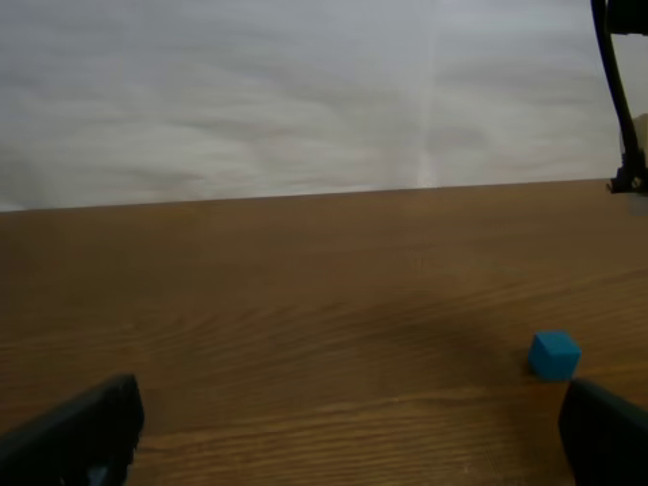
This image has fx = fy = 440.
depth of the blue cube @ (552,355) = 328 millimetres
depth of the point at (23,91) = 530 millimetres
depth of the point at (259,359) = 358 millimetres
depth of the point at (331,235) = 545 millimetres
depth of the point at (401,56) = 576 millimetres
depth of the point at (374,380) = 339 millimetres
